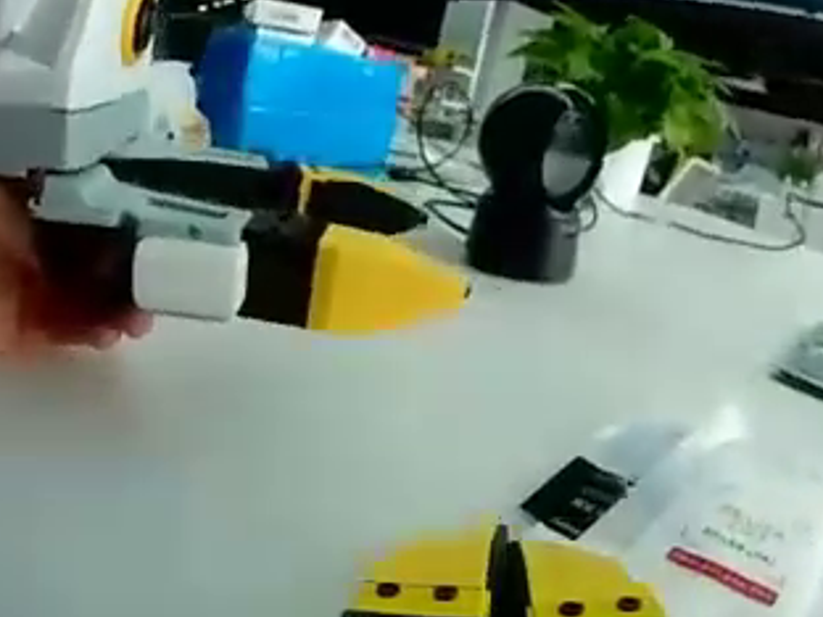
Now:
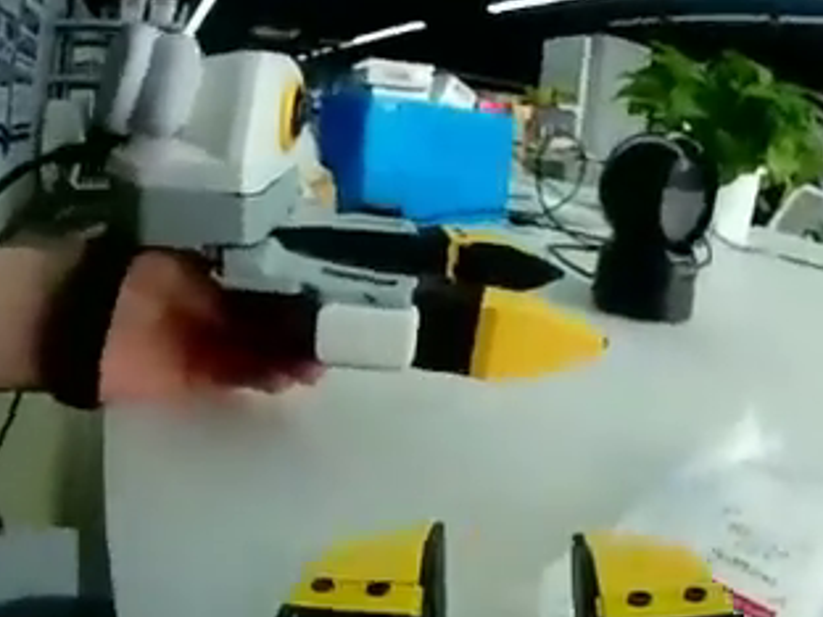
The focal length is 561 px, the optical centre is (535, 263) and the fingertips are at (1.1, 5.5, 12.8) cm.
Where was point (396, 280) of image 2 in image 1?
[228, 213]
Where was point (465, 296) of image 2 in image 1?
[304, 233]
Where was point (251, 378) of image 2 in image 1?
[80, 332]
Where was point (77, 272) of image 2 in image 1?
out of view
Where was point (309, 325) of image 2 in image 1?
[127, 264]
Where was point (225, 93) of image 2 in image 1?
out of view
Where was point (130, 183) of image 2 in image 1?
out of view
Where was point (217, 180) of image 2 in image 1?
[43, 94]
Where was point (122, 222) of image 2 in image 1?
out of view
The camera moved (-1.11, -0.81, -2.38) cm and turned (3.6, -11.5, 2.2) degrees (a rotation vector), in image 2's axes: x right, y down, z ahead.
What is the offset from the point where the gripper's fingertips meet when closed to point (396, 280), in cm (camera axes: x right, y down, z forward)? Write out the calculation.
Same point in image 1: (228, 213)
Lens distortion: too large to triangulate
Estimated depth ≈ 18.3 cm
Right of the camera = (x − centre x) × depth / focal length = (396 − 535) × 18.3 / 561 = -4.5 cm
Down from the camera = (y − centre y) × depth / focal length = (280 − 263) × 18.3 / 561 = 0.6 cm
Offset = (right, down, depth) − fingertips = (-4.5, 0.6, 18.3) − (1.1, 5.5, 12.8) = (-5.6, -4.9, 5.5) cm
Between the fingers? no
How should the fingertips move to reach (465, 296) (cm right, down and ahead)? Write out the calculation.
Same point in image 1: (304, 233)
Lens distortion: too large to triangulate
Estimated depth ≈ 18.4 cm
Right of the camera = (x − centre x) × depth / focal length = (465 − 535) × 18.4 / 561 = -2.3 cm
Down from the camera = (y − centre y) × depth / focal length = (296 − 263) × 18.4 / 561 = 1.1 cm
Offset = (right, down, depth) − fingertips = (-2.3, 1.1, 18.4) − (1.1, 5.5, 12.8) = (-3.4, -4.4, 5.6) cm
Between the fingers? no
